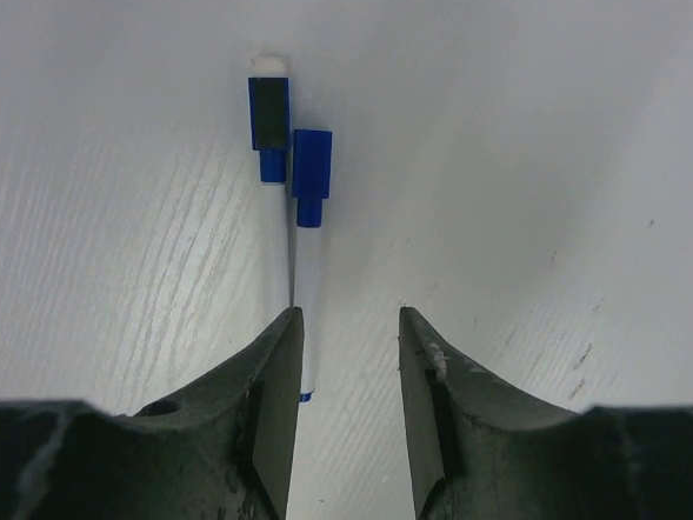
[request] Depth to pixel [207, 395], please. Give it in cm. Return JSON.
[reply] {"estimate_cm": 8.1}
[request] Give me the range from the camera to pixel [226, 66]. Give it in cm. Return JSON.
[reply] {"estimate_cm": 15.5}
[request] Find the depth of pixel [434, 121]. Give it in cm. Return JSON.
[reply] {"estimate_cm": 16.6}
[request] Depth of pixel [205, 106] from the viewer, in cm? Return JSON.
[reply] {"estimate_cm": 15.7}
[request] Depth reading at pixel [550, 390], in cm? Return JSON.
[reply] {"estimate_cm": 20.1}
